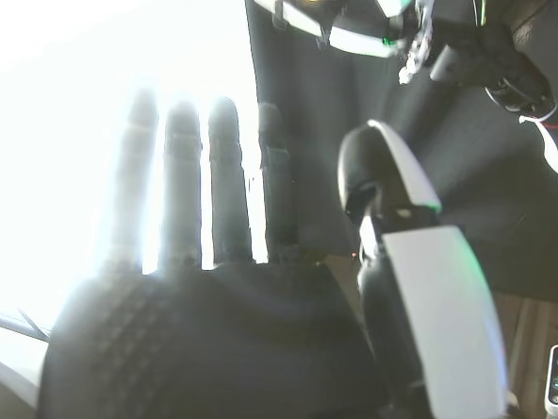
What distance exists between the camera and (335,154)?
0.88 metres

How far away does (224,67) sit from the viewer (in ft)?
1.93

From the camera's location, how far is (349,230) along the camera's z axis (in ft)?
3.46

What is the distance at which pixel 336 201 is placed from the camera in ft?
3.25
